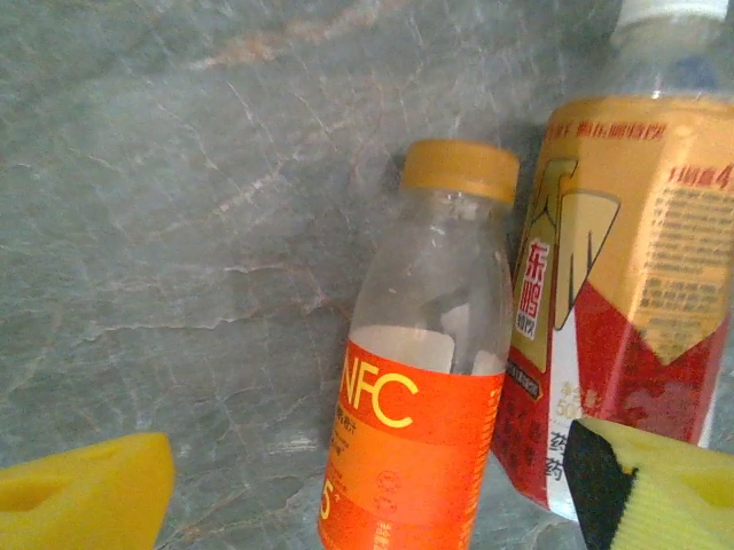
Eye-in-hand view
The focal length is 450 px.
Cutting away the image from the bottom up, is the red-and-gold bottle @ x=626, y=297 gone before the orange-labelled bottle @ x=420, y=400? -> No
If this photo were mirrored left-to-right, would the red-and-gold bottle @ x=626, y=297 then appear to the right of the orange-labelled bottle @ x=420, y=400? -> No
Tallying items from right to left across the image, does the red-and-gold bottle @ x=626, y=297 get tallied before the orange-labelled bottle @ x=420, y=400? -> Yes
